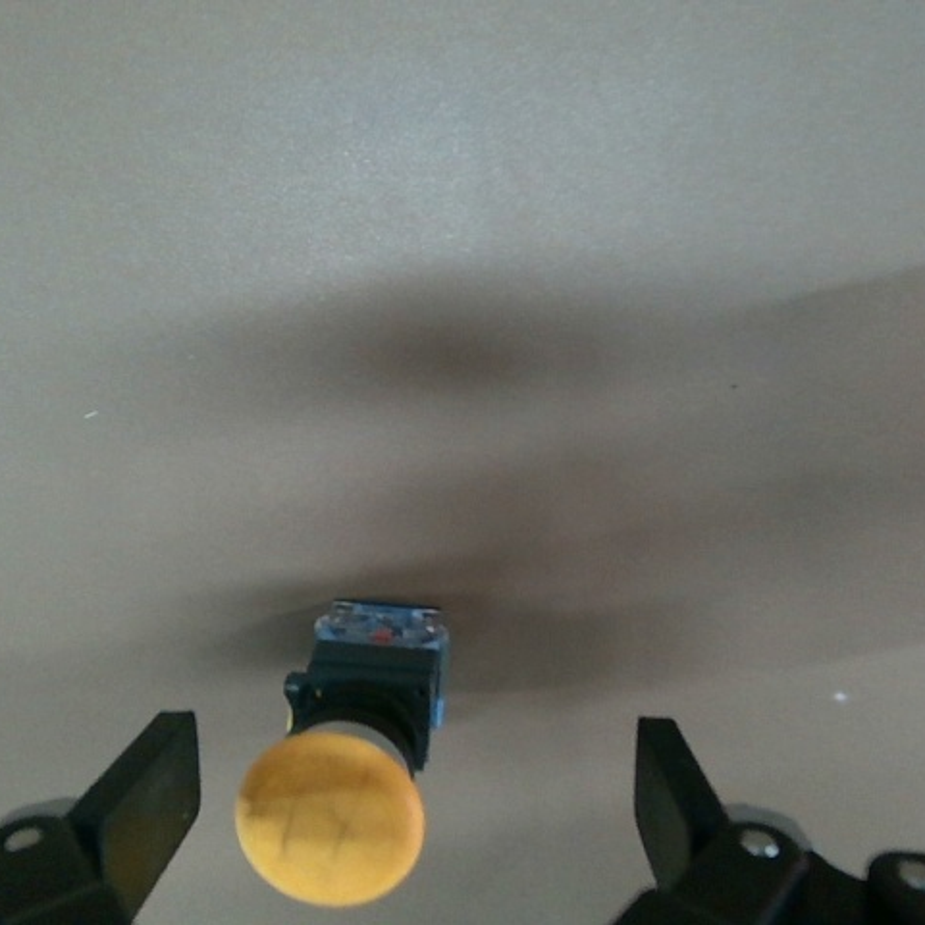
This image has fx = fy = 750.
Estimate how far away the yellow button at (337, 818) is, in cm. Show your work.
Actual size ~ 3.8 cm
Endpoints: (236, 818), (422, 818)
Size in the image = 422 - 236 = 186 px
Depth = focal length * actual size / size in the image = 750 * 3.8 / 186 = 15.3 cm
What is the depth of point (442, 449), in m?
0.209
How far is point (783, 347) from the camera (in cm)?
20.3
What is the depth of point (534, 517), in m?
0.215
